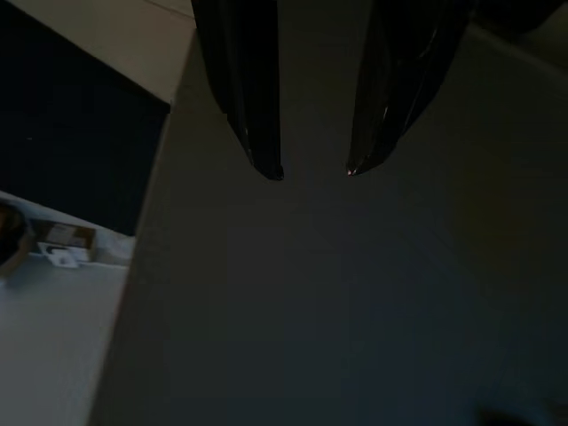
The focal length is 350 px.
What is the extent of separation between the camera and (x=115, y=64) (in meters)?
0.941

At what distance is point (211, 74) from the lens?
78 mm

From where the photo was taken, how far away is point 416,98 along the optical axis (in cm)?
7.7

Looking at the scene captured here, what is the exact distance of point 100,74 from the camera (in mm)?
961

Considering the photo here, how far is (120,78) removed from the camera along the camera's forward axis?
0.975 metres

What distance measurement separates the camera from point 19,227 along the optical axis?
4.794 feet

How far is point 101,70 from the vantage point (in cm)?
95.4

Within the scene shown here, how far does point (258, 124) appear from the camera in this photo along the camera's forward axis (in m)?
0.084

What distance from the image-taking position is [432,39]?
0.066m
